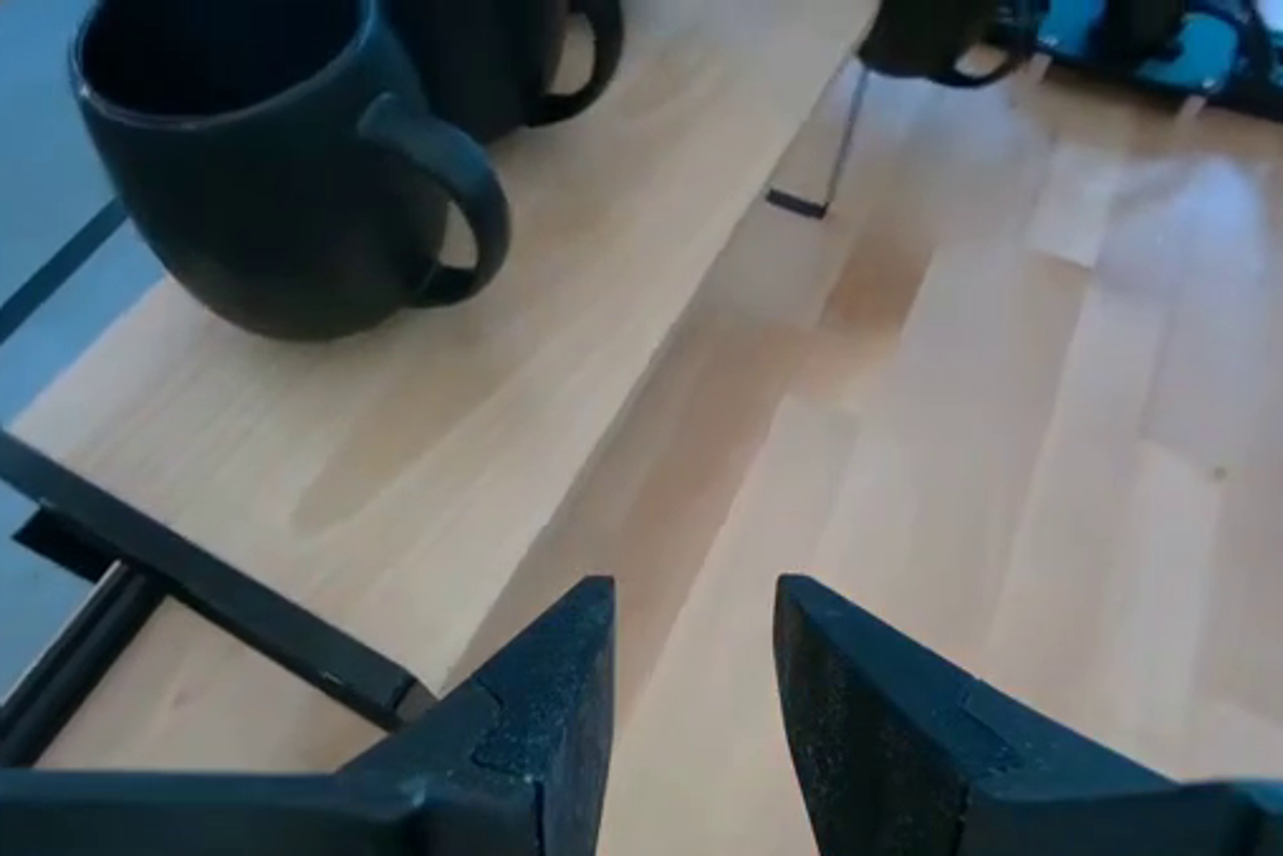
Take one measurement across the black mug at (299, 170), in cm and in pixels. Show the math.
True size ≈ 11.2 cm
Edges: (107, 170), (493, 170)
Apparent size = 493 − 107 = 386 px
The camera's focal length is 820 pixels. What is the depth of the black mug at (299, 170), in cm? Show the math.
Depth = focal length × true size / apparent size = 820 × 11.2 / 386 = 23.8 cm
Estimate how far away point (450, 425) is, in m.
0.292
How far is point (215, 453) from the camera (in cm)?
28.7
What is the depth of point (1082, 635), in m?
0.399
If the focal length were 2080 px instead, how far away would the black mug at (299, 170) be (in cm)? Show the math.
Depth = focal length × true size / apparent size = 2080 × 11.2 / 386 = 60.4 cm
